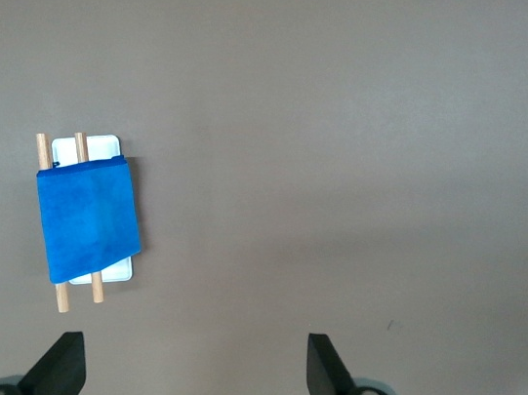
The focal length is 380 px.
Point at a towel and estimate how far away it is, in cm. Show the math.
Pixel: (85, 197)
Endpoints: (80, 163), (97, 271)
Apparent size = √((97 − 80)² + (271 − 163)²) = 109 px
Physical size ≈ 15.1 cm
Depth = focal length × physical size / apparent size = 380 × 15.1 / 109 = 52.6 cm
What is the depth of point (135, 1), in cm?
59.1
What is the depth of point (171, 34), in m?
0.599
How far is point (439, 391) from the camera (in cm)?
69.1
